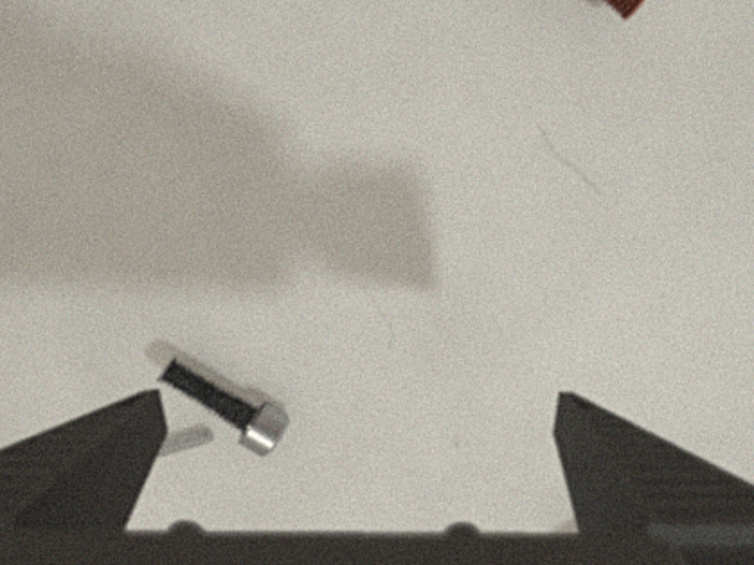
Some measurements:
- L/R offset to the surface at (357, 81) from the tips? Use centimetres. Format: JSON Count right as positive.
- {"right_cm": -0.2}
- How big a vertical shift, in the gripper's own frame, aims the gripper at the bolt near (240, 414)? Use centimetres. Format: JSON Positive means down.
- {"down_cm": 3.0}
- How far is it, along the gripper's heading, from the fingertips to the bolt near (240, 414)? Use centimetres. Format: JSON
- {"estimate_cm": 4.2}
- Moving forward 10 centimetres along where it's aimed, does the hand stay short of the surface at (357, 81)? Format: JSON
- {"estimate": false}
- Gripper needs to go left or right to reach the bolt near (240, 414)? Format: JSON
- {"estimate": "left"}
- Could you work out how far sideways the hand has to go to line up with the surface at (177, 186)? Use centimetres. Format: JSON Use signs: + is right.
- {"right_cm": -5.2}
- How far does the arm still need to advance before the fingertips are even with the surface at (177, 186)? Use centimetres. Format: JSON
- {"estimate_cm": 5.3}
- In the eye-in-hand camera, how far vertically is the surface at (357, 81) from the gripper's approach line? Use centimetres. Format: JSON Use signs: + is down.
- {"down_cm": -6.3}
